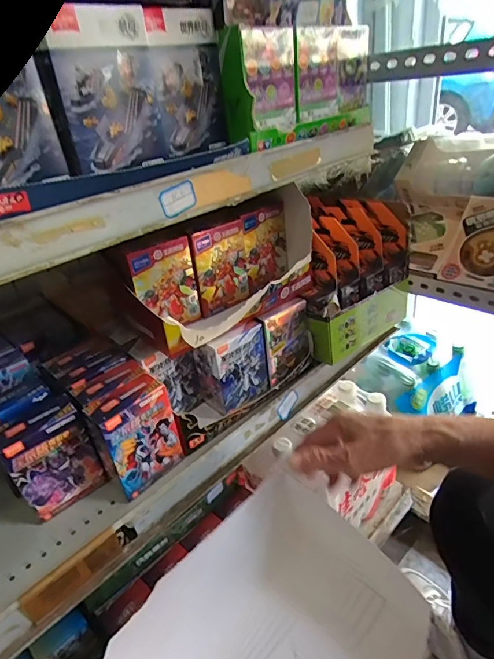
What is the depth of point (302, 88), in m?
0.475
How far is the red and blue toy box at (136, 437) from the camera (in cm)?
43.0
